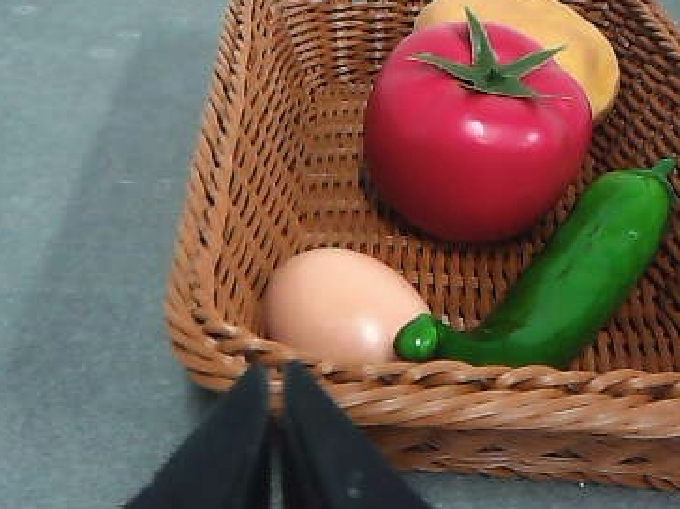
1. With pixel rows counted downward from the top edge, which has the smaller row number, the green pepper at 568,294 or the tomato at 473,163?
the tomato
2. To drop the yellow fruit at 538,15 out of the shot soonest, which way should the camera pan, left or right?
left
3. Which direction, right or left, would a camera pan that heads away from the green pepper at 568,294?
left
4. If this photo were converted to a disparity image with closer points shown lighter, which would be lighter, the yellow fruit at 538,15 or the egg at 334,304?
the egg
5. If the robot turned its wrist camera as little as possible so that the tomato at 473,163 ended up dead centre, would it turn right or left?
right
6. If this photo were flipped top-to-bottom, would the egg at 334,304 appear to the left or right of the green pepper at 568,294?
left
